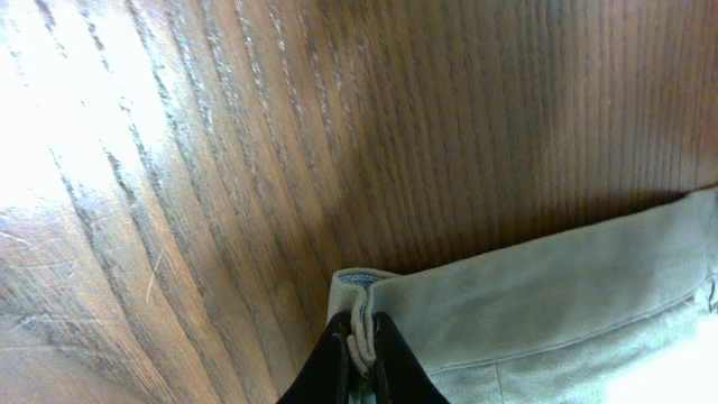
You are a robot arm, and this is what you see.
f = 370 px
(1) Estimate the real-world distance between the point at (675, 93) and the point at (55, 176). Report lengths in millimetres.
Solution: Somewhere around 167mm.
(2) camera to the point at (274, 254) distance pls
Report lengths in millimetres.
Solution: It's roughly 93mm from the lens.
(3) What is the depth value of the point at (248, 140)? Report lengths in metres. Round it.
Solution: Looks like 0.08m.
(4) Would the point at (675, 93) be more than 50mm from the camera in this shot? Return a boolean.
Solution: True
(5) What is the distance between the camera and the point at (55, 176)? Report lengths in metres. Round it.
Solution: 0.07m.
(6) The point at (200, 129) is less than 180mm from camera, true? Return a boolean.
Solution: True
